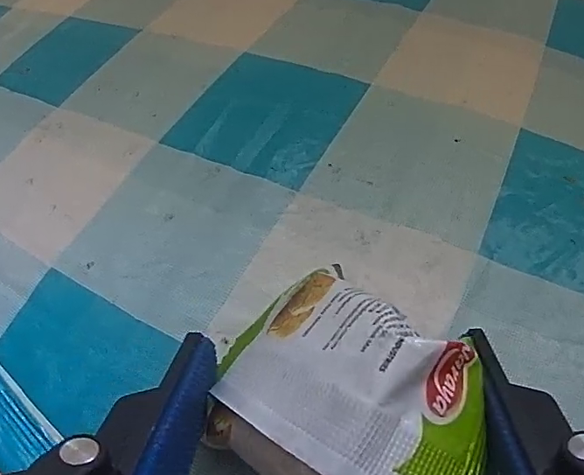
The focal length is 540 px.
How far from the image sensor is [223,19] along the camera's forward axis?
0.737 ft

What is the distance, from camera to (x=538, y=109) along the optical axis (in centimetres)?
17.4

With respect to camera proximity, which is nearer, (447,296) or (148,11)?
(447,296)

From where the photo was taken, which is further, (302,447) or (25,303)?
(25,303)

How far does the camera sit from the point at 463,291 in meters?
0.136

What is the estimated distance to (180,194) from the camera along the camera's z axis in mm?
165

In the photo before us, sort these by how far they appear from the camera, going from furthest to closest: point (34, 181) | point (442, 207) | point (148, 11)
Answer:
1. point (148, 11)
2. point (34, 181)
3. point (442, 207)

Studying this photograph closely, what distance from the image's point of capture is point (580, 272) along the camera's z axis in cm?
13.5

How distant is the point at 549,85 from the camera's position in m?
0.181

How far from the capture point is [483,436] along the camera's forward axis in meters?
0.091

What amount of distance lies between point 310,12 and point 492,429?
0.190m

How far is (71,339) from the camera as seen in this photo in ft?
0.456

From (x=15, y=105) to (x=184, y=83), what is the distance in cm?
7.9

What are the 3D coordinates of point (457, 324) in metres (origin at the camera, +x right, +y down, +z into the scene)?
(0.042, 0.022, 0.131)

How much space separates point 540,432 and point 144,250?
0.116 m

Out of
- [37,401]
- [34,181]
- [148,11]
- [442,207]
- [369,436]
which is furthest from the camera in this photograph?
[148,11]

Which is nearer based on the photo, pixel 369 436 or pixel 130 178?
pixel 369 436

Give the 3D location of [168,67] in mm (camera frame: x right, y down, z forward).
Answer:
(-51, -68, 206)

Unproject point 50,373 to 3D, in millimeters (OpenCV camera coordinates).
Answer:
(-66, 37, 133)

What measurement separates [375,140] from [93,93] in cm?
11.5

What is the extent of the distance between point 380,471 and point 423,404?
0.048ft

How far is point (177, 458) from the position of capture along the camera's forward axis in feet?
0.296

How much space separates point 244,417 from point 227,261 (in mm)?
60
